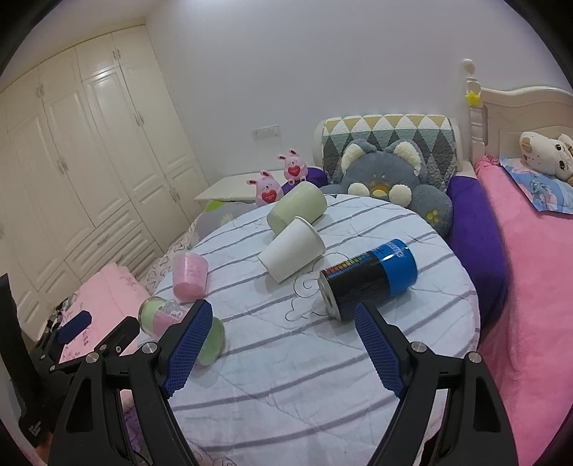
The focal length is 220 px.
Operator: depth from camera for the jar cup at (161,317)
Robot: 25.5 cm
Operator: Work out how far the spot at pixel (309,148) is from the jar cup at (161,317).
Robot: 130.6 cm
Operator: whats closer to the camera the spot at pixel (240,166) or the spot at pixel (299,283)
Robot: The spot at pixel (299,283)
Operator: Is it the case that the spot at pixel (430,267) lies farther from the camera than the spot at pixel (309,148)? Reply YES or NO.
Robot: NO
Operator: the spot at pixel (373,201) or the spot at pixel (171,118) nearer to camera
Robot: The spot at pixel (373,201)
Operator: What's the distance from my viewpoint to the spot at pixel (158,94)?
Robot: 146.5 cm
